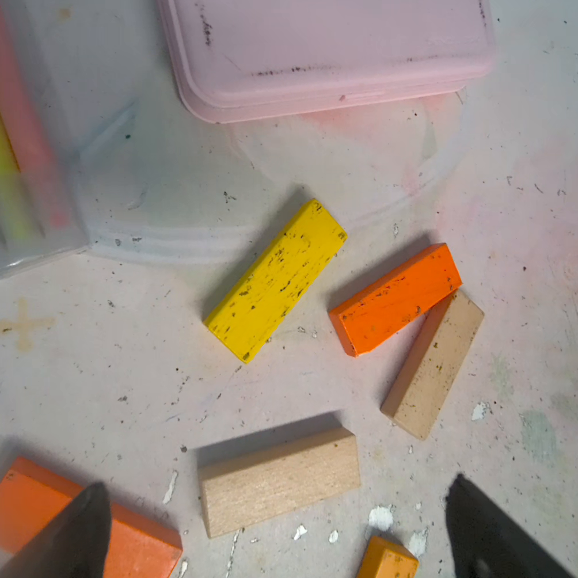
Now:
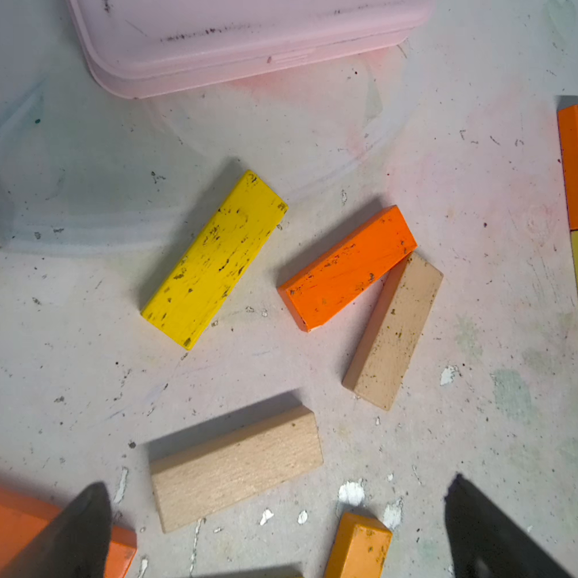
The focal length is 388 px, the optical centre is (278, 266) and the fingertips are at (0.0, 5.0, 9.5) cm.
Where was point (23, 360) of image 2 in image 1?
[94, 358]
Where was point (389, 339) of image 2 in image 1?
[430, 371]
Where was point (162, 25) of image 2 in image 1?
[254, 60]
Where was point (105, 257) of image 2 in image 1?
[175, 268]
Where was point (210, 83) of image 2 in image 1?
[285, 114]
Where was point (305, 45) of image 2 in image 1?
[377, 88]
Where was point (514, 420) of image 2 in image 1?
[539, 462]
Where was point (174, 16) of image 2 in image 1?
[264, 53]
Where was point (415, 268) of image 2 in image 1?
[459, 305]
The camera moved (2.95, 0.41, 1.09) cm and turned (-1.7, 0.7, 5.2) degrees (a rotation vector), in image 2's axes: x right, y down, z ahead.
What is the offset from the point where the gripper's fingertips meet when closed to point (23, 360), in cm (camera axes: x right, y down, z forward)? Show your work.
Same point in image 1: (94, 358)
Lens distortion: small
With the camera's turn undone = (94, 358) rotated by (1.7, -0.7, -5.2) degrees = (98, 363)
Shift in x = 98 − 23 = 75 px
Pixels from centre = 98 − 278 = -180 px
Depth = (focal length × move right − pixels from centre × move ahead) / shift = (388 × 2.95 − (-180) × 1.09) / 75 = (1144.6 − (-196.2)) / 75 = 1340.8 / 75 = 17.9 cm
Right of the camera ≈ -11.7 cm
Down from the camera ≈ 4.0 cm
Offset = (right, down, depth) − fingertips = (-11.7, 4.0, 17.9) − (0.0, 5.0, 9.5) = (-11.7, -1.0, 8.4) cm
Between the fingers? no
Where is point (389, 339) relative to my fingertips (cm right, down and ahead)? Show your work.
Same point in image 1: (430, 371)
Lens distortion: small
With the camera's turn undone = (430, 371) rotated by (1.7, -0.7, -5.2) degrees = (432, 345)
Shift in x = 432 − 389 = 43 px
Pixels from centre = 432 − 278 = 154 px
Depth = (focal length × move right − pixels from centre × move ahead) / shift = (388 × 2.95 − 154 × 1.09) / 43 = (1144.6 − 167.86) / 43 = 976.74 / 43 = 22.7 cm
Right of the camera ≈ 6.5 cm
Down from the camera ≈ 4.0 cm
Offset = (right, down, depth) − fingertips = (6.5, 4.0, 22.7) − (0.0, 5.0, 9.5) = (6.5, -1.0, 13.2) cm
Between the fingers? no
